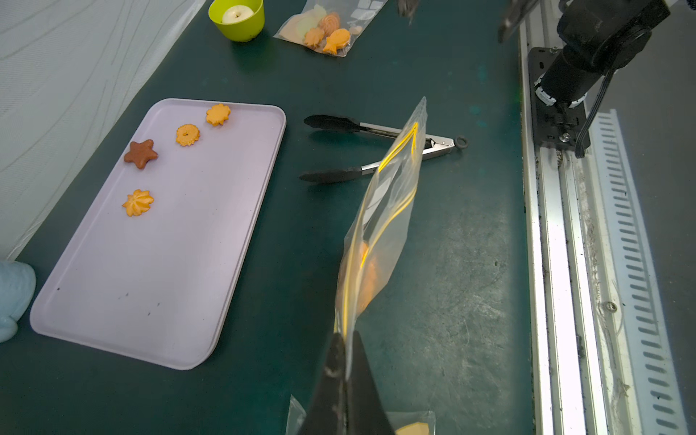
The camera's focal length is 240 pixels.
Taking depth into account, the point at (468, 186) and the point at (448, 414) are 26 centimeters apart.
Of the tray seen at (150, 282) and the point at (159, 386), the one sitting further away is the tray seen at (150, 282).
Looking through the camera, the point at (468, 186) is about 35 centimeters away.
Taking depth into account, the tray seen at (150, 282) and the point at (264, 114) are 30 centimeters apart.
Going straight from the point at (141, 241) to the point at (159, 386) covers 19 centimeters.
